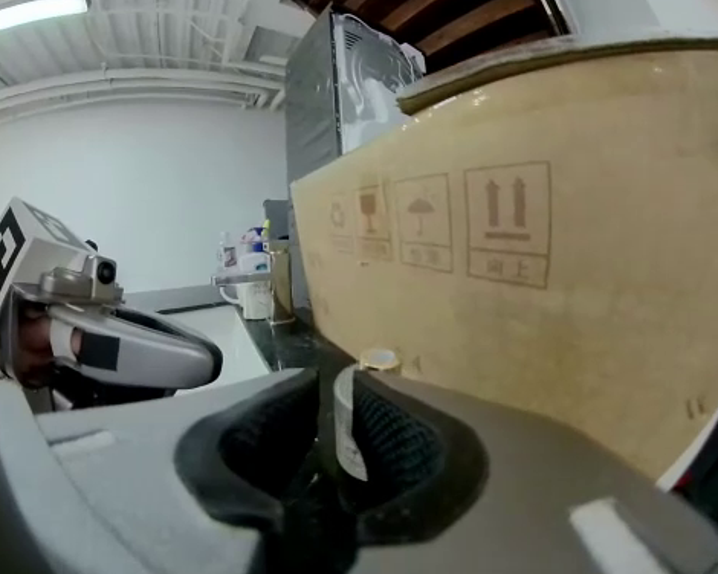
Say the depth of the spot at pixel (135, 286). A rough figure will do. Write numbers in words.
One hundred sixty-three centimetres.
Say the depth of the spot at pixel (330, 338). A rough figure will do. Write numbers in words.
Forty centimetres.
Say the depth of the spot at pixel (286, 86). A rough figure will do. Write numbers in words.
Ninety-one centimetres.
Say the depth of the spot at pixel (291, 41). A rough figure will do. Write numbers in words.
One hundred thirty-three centimetres.
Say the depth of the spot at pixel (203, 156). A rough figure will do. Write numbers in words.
One hundred eighty centimetres.
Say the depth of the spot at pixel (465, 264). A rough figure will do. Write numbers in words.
Fifteen centimetres.
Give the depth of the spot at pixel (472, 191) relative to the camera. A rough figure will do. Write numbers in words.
Thirteen centimetres.
